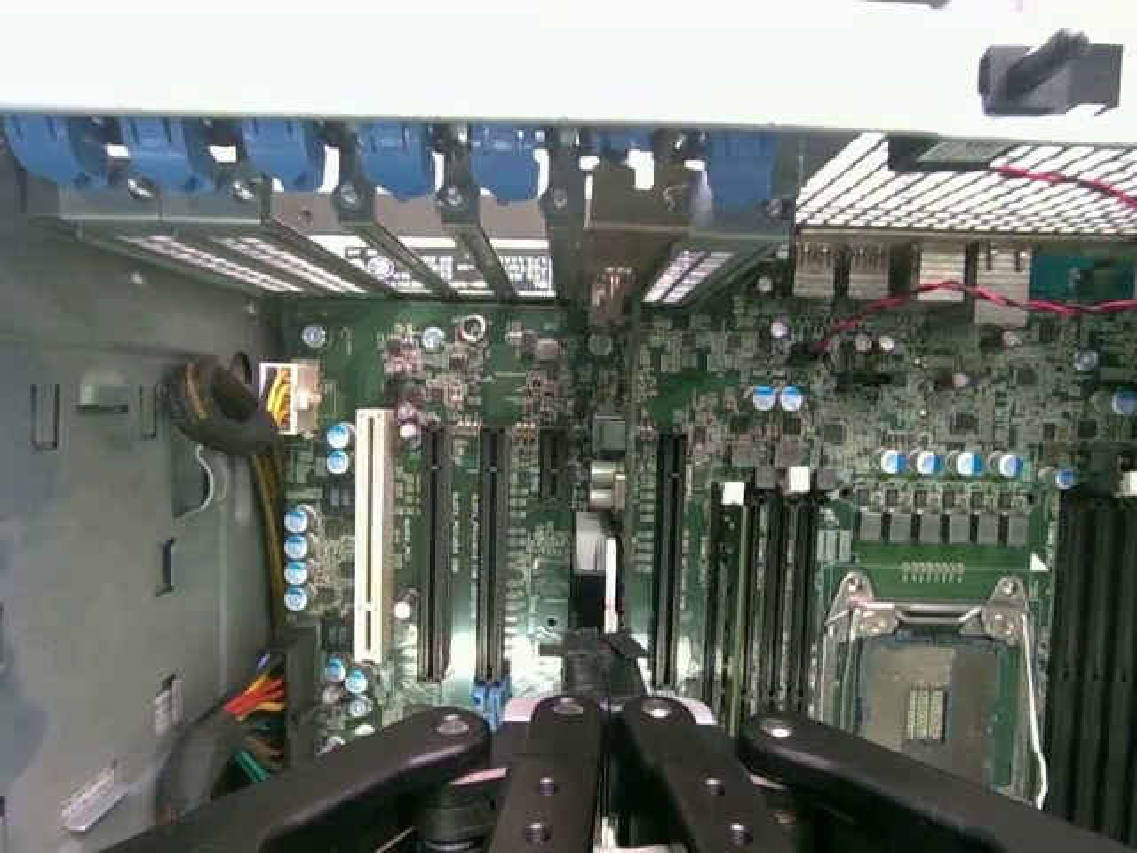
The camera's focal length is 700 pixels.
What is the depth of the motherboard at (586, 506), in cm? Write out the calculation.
True size ≈ 27.4 cm
Edges: (289, 484), (1056, 541)
Apparent size = √((1056 − 289)² + (541 − 484)²) = 769 px
Depth = focal length × true size ÷ apparent size = 700 × 27.4 ÷ 769 = 24.9 cm
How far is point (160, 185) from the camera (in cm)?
13.4
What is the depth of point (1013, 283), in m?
0.214
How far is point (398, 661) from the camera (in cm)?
24.9
